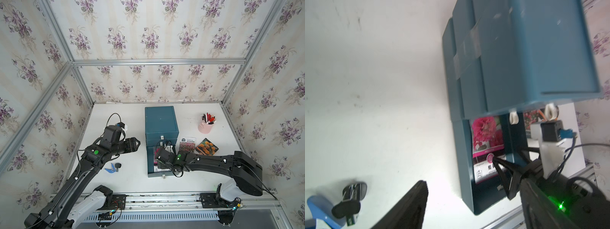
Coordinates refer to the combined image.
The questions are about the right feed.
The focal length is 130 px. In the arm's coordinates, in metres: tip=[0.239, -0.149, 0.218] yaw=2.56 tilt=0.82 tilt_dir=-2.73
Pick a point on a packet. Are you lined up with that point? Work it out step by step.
Packet: pixel (487, 138)
Where the gripper would land if it went straight down: (425, 154)
Offset right in the picture ≈ 0.161 m
Offset up in the picture ≈ 0.033 m
Picture right, in the arm's axes = (cos(yaw), sin(yaw)) = (cos(2.56), sin(2.56)) = (-0.836, 0.549)
Picture up, in the arm's axes = (-sin(yaw), cos(yaw)) = (-0.549, -0.836)
Move = offset right * picture right + offset up * picture up = 0.161 * (-0.836, 0.549) + 0.033 * (-0.549, -0.836) = (-0.153, 0.061) m
New position = tip + move = (0.239, -0.149) + (-0.153, 0.061) = (0.086, -0.088) m
Distance to move = sqrt((-0.153)^2 + 0.061^2) = 0.165 m
Lined up (within 0.02 m)? 0.165 >= 0.02, so no
